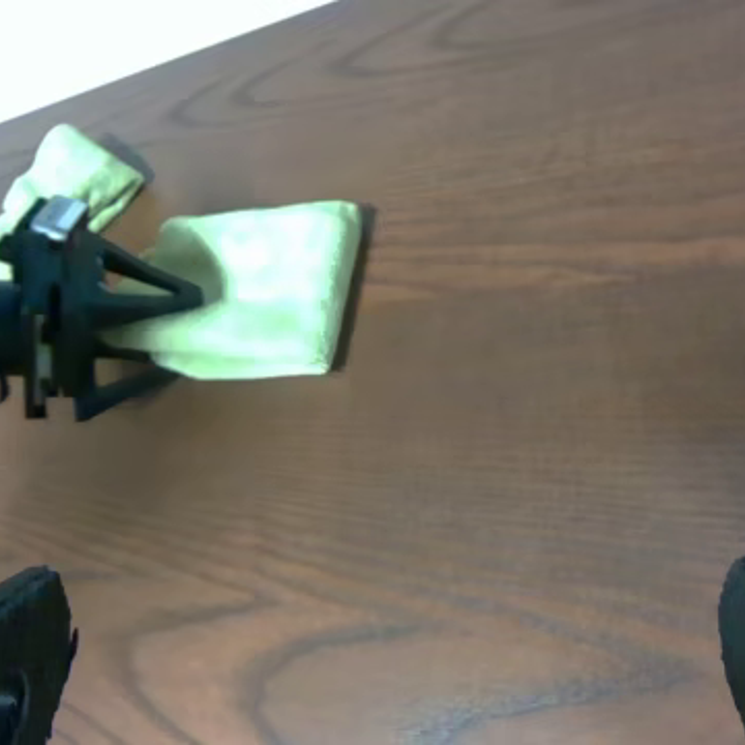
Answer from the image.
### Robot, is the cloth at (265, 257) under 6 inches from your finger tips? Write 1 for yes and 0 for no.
0

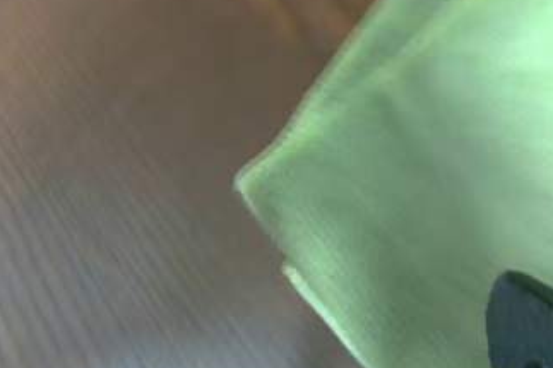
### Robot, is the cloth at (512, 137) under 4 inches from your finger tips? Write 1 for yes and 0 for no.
0

